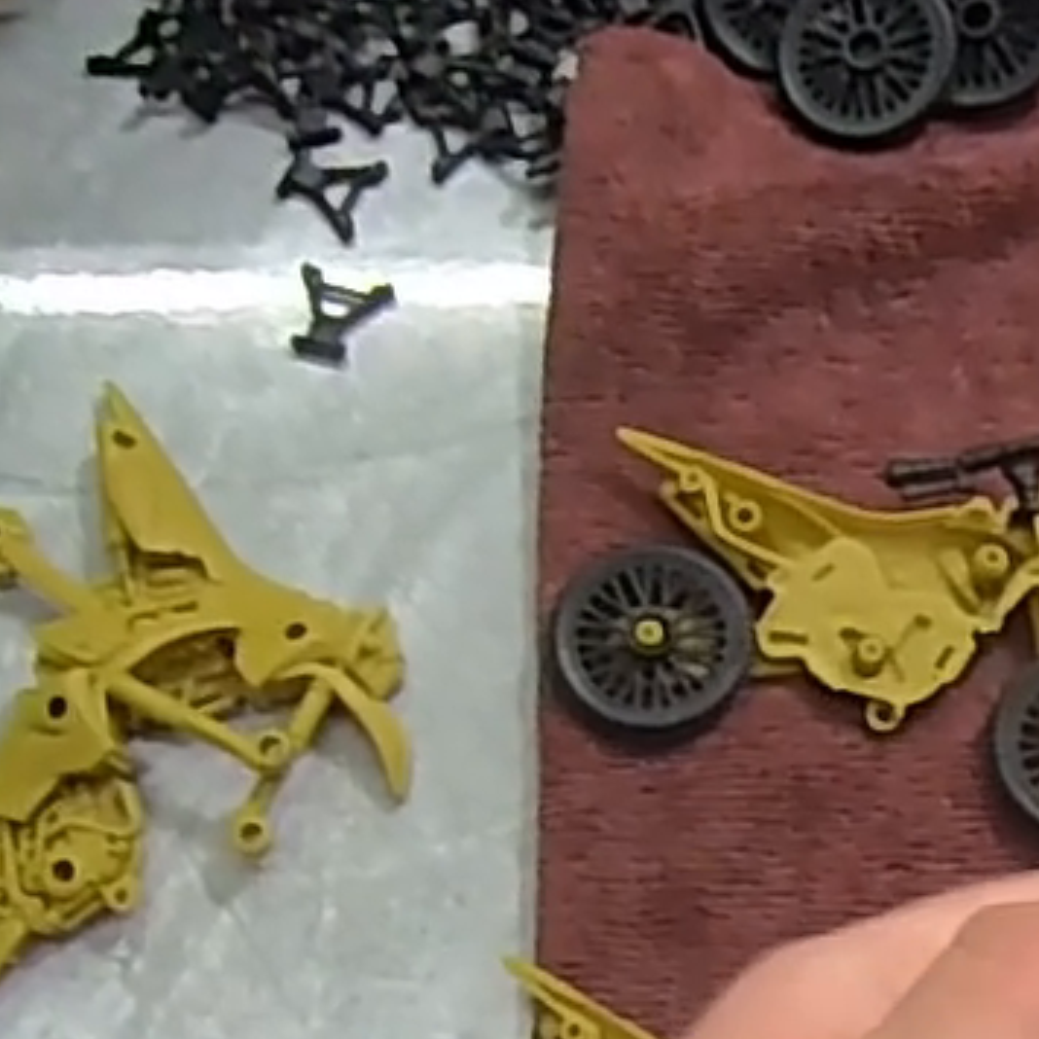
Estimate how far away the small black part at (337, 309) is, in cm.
37.4
